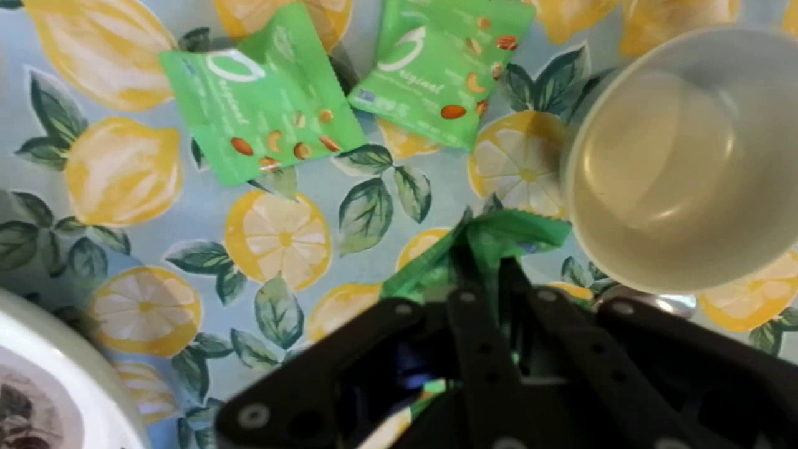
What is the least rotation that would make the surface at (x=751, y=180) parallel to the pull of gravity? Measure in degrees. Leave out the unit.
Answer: 22
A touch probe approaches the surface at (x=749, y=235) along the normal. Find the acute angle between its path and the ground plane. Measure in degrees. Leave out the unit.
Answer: 18
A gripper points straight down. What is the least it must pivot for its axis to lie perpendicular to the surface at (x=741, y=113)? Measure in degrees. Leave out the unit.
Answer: 64
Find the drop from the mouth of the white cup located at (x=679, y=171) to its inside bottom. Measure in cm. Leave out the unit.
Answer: 5.6
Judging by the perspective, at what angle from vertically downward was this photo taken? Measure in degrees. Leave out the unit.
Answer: 21
